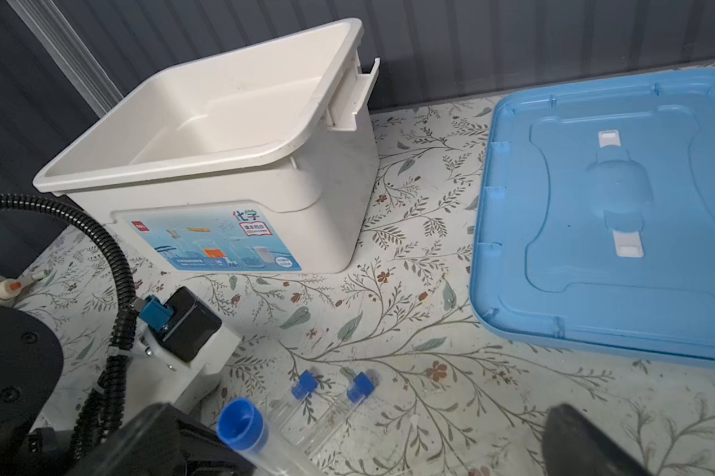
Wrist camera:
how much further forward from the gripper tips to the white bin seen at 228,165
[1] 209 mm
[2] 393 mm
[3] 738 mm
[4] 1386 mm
1
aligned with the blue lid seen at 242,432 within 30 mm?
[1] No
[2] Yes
1
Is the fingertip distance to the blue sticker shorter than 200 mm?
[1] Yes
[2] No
2
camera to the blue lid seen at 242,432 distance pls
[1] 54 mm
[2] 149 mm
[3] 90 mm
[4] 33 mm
2
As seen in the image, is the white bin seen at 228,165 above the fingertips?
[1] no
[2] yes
2
